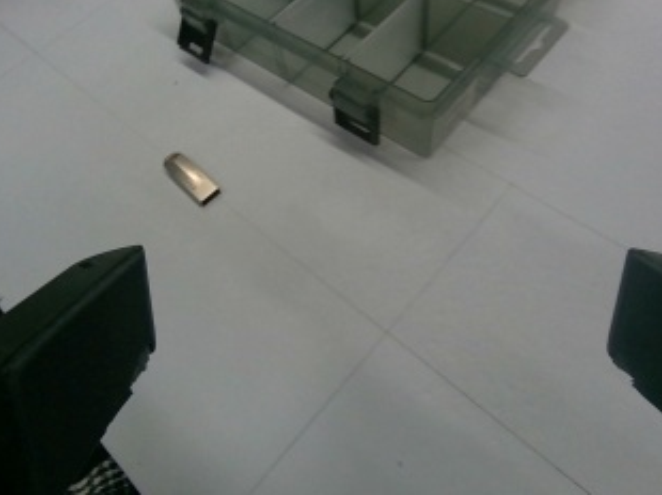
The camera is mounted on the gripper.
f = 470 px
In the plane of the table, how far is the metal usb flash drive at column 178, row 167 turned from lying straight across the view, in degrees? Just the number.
46
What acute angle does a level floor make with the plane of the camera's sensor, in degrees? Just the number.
28
